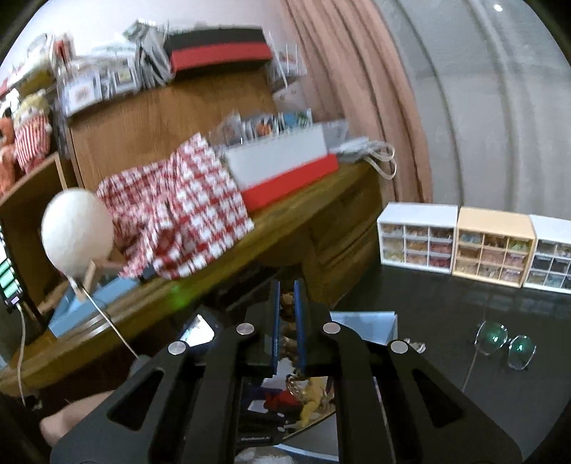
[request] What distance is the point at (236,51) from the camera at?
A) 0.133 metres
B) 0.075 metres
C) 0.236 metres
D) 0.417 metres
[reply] D) 0.417 metres
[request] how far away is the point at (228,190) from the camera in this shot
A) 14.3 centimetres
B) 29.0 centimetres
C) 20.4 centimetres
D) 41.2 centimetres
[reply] B) 29.0 centimetres
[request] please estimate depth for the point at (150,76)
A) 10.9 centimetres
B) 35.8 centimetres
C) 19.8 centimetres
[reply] B) 35.8 centimetres
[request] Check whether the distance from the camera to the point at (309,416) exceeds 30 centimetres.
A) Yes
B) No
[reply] B) No
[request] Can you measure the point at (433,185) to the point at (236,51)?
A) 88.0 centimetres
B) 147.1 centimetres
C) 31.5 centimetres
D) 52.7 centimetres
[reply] A) 88.0 centimetres
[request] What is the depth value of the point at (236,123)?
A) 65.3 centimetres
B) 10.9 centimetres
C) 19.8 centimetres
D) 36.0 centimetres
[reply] D) 36.0 centimetres
